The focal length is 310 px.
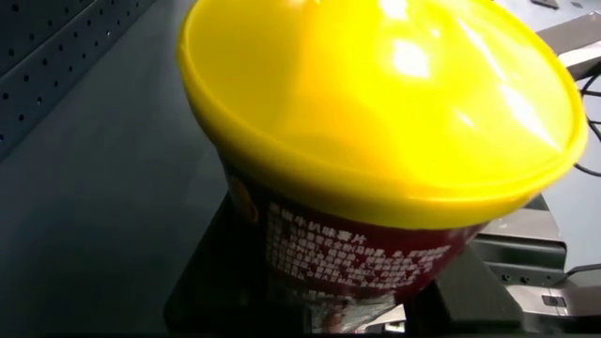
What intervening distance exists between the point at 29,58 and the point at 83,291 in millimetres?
208

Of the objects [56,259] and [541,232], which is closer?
[56,259]

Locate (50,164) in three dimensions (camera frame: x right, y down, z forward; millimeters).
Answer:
(-212, -10, 258)

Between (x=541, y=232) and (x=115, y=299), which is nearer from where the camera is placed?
(x=115, y=299)

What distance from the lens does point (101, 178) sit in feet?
0.842

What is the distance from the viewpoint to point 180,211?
0.817 ft

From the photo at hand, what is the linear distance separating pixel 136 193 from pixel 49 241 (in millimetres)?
65

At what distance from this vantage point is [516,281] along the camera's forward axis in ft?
1.376

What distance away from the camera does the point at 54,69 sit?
29.1cm

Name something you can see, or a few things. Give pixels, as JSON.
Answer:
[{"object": "yellow lid", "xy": [386, 103]}]

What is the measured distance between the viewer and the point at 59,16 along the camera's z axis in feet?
0.945

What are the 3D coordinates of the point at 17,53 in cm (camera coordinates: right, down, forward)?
(-23.4, -10.1, 25.2)

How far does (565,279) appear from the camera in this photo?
1.416 feet

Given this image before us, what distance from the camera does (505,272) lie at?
422mm

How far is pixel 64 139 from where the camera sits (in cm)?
27.6

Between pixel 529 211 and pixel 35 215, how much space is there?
0.582 m

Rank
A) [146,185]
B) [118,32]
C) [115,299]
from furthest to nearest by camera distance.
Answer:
1. [118,32]
2. [146,185]
3. [115,299]

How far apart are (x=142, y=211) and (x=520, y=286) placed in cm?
47.1
